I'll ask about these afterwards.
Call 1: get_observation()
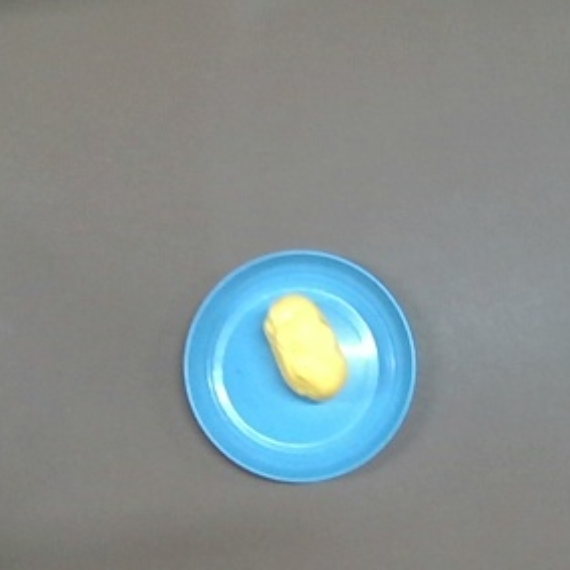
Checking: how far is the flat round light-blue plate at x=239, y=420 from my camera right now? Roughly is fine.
68 cm.
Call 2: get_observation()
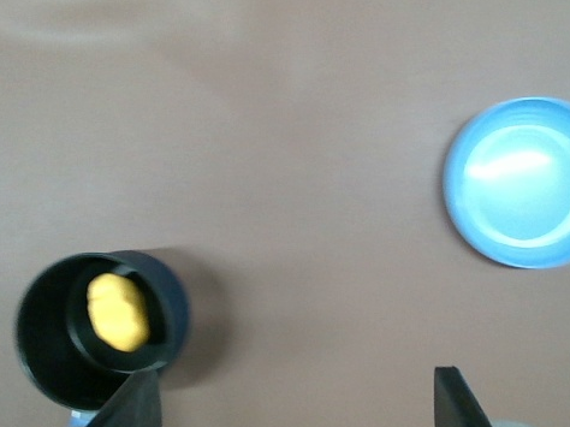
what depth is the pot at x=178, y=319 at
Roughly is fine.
51 cm.
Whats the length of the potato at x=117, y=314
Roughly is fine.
9 cm.
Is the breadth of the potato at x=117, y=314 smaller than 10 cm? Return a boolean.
True
